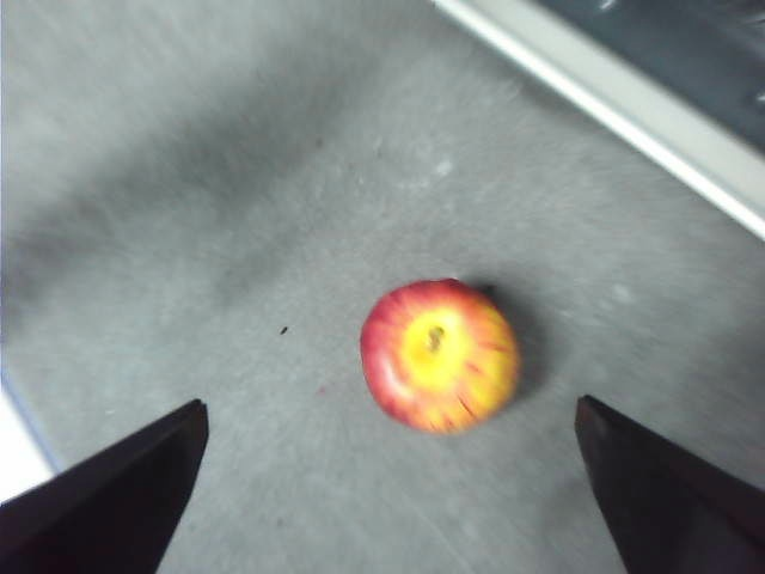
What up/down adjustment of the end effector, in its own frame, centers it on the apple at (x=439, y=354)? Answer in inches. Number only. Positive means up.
-1.6
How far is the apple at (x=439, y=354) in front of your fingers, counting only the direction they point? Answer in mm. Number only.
104
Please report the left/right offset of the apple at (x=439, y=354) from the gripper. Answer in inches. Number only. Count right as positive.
0.8
